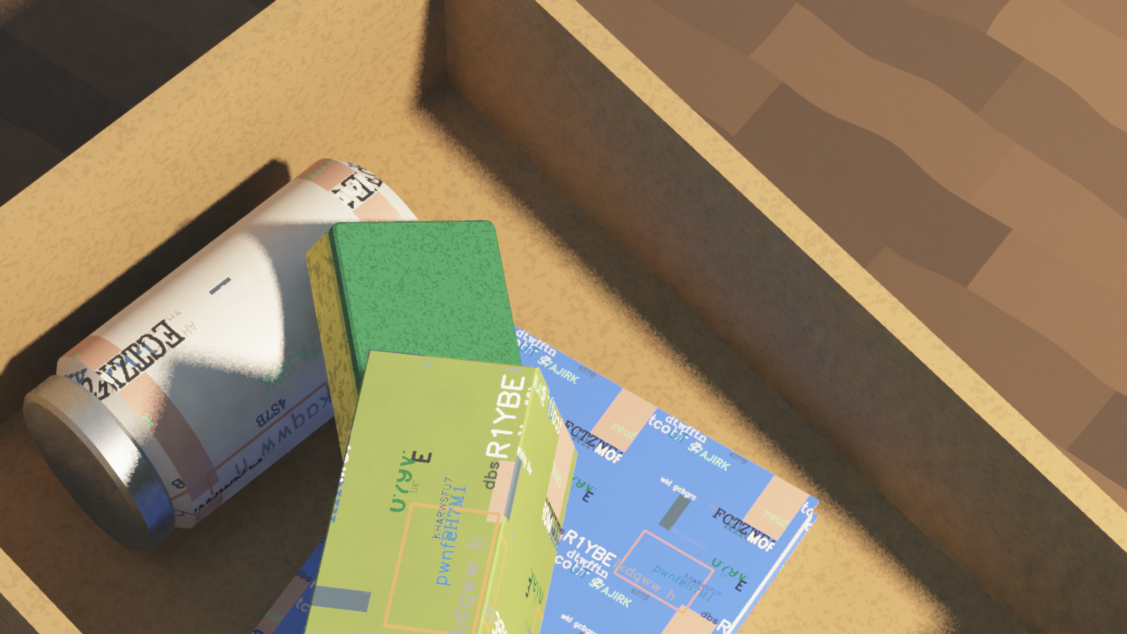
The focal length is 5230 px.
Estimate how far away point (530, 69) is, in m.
1.91
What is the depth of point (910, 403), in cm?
182.4
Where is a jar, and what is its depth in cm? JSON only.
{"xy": [203, 368], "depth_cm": 184.1}
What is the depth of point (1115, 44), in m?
2.00
